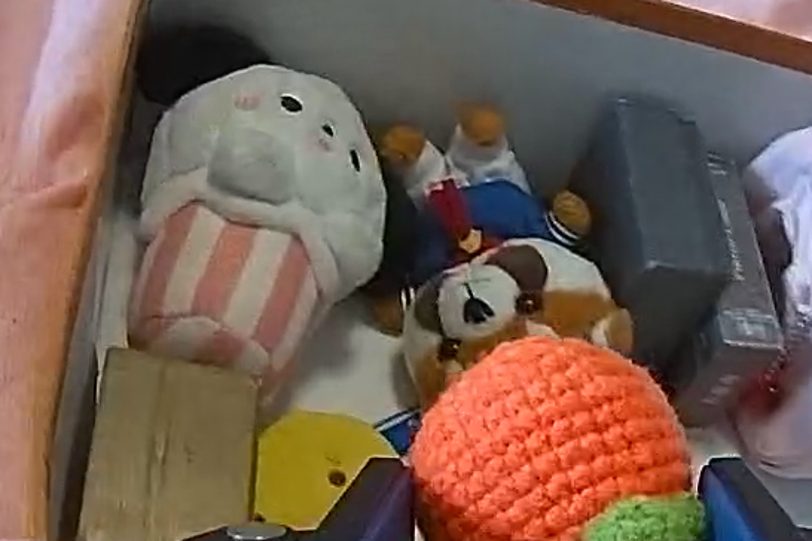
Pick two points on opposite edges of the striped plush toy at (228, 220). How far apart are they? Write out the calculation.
True span ≈ 7.7 cm
Edges: (139, 199), (380, 257)
Span in pixels = √((380 − 139)² + (257 − 199)²) = 248 px
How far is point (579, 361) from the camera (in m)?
0.15
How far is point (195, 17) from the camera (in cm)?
34.5
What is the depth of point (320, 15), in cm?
35.4
